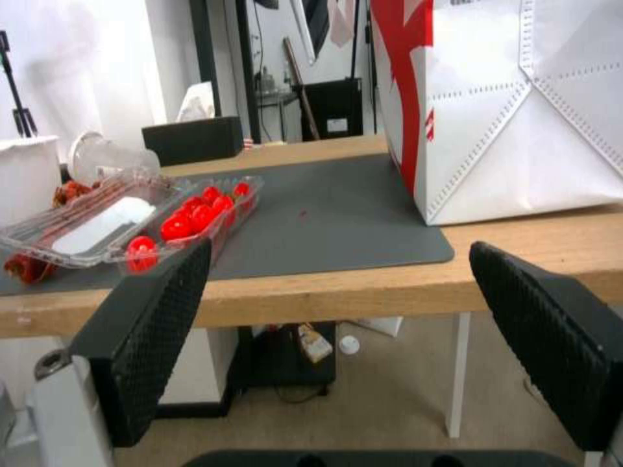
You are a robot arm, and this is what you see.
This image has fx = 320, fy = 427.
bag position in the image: (x=520, y=111)
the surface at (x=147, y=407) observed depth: 8.2 cm
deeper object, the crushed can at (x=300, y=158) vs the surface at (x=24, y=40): can't see any crushed can
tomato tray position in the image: (x=202, y=213)
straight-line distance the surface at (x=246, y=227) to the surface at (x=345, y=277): 16.9 cm
